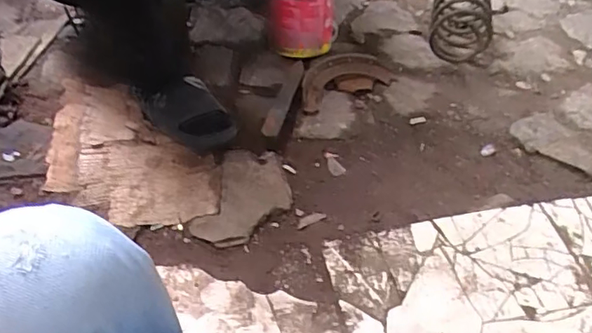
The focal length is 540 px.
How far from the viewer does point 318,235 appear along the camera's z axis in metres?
0.895

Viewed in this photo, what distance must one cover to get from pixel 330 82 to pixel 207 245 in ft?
1.532

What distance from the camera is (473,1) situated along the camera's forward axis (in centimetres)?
120.2

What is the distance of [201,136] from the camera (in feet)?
3.237

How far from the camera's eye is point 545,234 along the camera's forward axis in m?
0.892

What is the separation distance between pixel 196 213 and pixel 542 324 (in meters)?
0.564

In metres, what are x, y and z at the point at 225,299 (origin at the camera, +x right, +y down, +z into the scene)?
(-0.107, 0.202, 0.801)

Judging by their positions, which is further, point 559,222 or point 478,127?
point 478,127

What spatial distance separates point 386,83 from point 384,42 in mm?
133

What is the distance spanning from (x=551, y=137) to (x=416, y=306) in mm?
462

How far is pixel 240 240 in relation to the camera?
0.875 m

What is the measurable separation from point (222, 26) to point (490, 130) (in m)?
0.667

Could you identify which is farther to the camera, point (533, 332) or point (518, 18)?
point (518, 18)

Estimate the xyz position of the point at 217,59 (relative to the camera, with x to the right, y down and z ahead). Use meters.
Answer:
(-0.173, -0.234, 1.199)

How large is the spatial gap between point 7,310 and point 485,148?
36.70 inches

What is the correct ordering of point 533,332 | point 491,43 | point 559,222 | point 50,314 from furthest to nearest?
1. point 491,43
2. point 559,222
3. point 533,332
4. point 50,314

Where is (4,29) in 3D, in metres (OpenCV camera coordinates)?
(-0.655, -0.306, 1.222)

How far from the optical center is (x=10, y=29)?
1226mm

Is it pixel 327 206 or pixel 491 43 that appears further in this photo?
pixel 491 43

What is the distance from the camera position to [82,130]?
3.331ft

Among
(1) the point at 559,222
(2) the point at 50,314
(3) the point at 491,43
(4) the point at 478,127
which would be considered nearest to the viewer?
(2) the point at 50,314

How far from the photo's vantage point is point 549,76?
3.874 ft

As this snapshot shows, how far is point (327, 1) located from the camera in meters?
1.133
